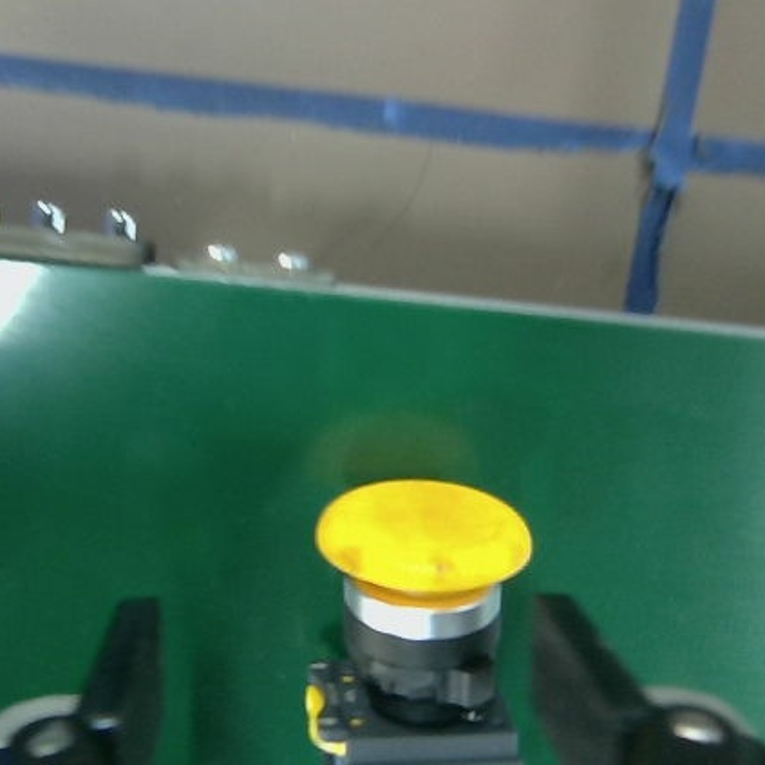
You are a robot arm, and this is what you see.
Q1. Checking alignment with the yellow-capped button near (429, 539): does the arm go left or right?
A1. Right.

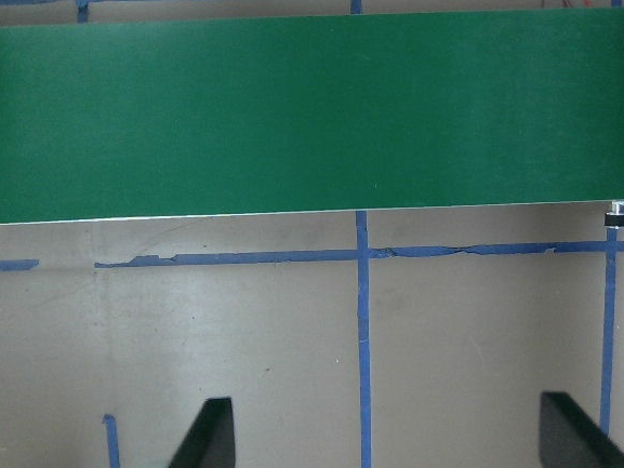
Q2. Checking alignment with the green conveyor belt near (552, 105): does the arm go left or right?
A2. Right.

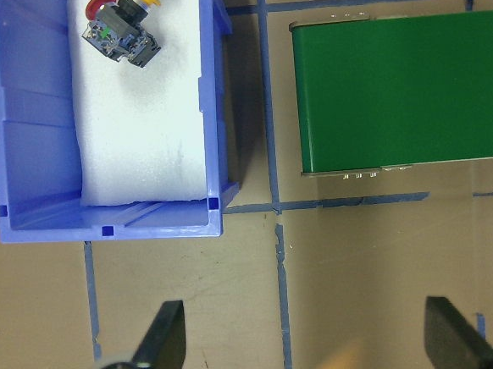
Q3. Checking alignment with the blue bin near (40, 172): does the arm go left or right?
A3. Left.

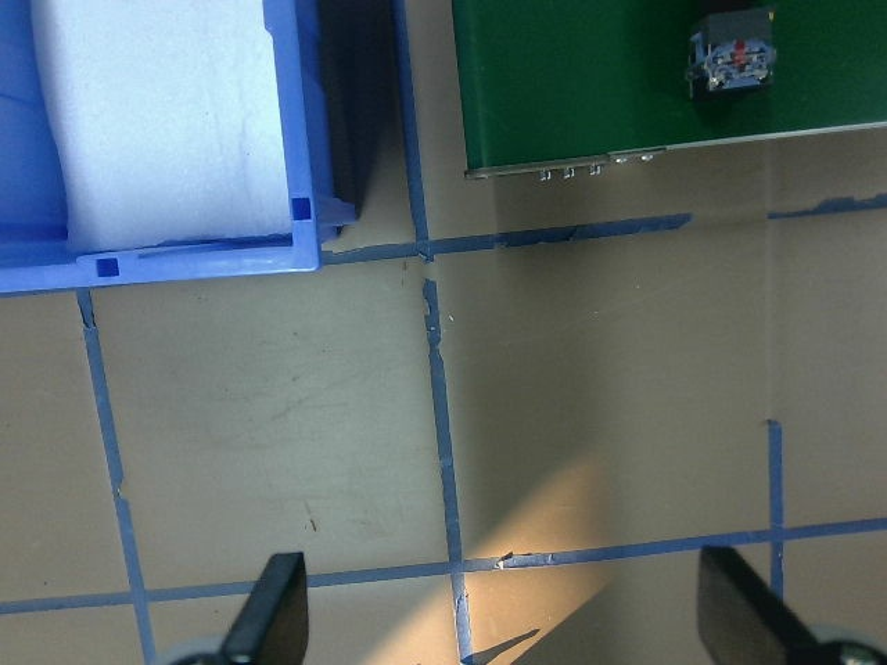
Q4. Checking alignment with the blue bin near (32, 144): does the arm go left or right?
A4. Left.

